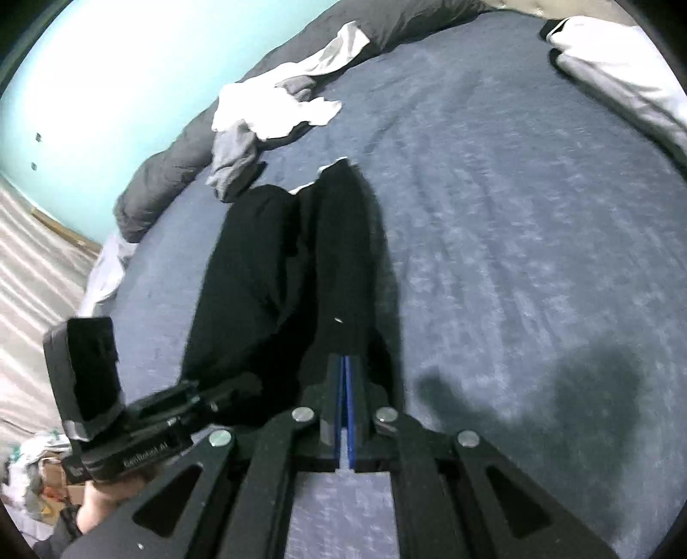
Prompt: Looking at this photo, what's the depth of the spot at (473,418)? Reply in plain English.
Response: The spot at (473,418) sits about 13.7 centimetres away.

Prompt: what's the real distance the spot at (473,418) to the spot at (430,307)
Reply in plain English.
Response: My estimate is 9.1 centimetres.

Prompt: What depth does the camera see the spot at (461,222) at? Reply in plain English.
Response: It's roughly 21.2 centimetres from the lens.

Prompt: ok so the spot at (145,446) and the spot at (430,307), which one is further away from the camera in this shot
Reply in plain English.
Response: The spot at (430,307), I'd say.

Prompt: Which is closer to where the photo was taken from, the spot at (332,193) or the spot at (463,278)? Reply in plain English.
Response: I'd say the spot at (463,278).

